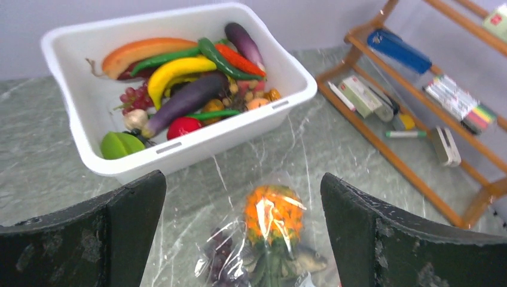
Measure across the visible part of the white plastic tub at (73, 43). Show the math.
Actual size: about 41.6 cm
Edges: (69, 116), (277, 42)
Size in pixels = sqrt((277 - 69)^2 + (116 - 42)^2) = 221 px
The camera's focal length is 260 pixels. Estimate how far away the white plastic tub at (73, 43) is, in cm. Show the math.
Depth = focal length * actual size / size in pixels = 260 * 41.6 / 221 = 48.9 cm
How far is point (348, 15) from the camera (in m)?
0.757
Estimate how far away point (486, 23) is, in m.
0.459
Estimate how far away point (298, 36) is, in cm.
75.6
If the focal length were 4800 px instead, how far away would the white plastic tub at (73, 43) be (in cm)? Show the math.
Depth = focal length * actual size / size in pixels = 4800 * 41.6 / 221 = 903.5 cm
